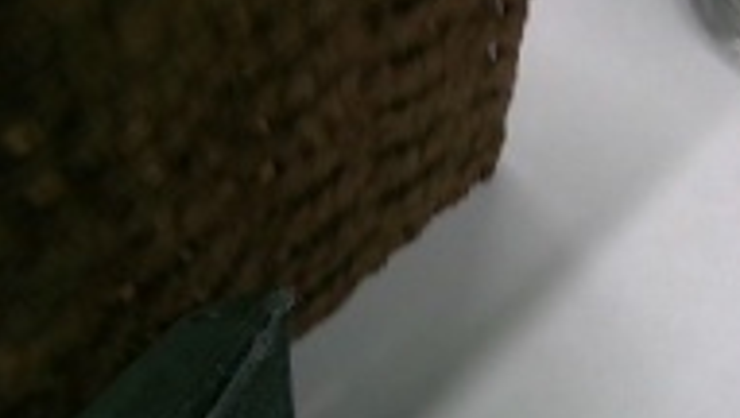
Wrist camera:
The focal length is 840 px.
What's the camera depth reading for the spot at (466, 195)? Roughly 19 centimetres.
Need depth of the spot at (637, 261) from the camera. Around 18 centimetres.
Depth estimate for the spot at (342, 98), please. It's about 13 centimetres away.
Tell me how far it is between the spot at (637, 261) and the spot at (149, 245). Roughly 11 centimetres in a straight line.
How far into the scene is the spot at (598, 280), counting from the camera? The spot at (598, 280) sits about 18 centimetres away.
